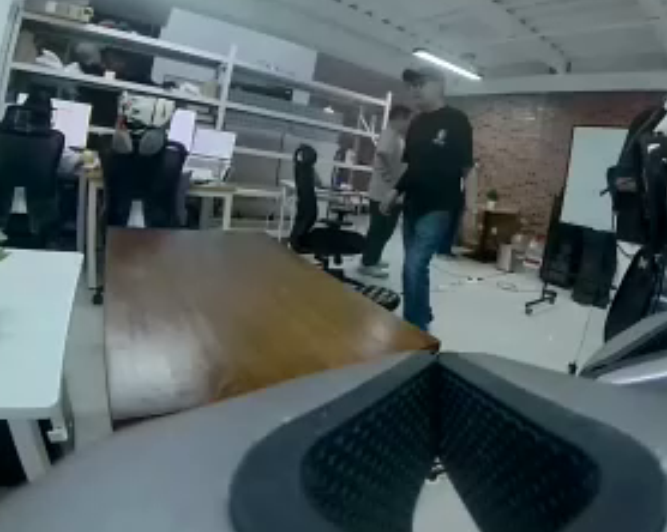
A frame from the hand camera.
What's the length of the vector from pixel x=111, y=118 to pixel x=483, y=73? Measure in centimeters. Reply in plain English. The Euclidean distance from pixel x=111, y=118 to pixel x=483, y=73 measures 462.4 cm.
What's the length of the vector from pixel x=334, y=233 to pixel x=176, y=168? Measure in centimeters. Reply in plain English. The Euclidean distance from pixel x=334, y=233 to pixel x=176, y=168 measures 132.0 cm.
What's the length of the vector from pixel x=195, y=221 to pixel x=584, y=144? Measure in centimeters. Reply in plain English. The Euclidean distance from pixel x=195, y=221 to pixel x=584, y=144 measures 345.5 cm.
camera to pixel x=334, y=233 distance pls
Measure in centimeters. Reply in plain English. The camera sees pixel x=334, y=233 at a depth of 297.7 cm.
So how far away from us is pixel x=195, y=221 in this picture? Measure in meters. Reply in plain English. From the lens, pixel x=195, y=221 is about 3.319 m away.
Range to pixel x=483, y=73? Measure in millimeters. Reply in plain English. The z-distance from the camera to pixel x=483, y=73 is 4407 mm.
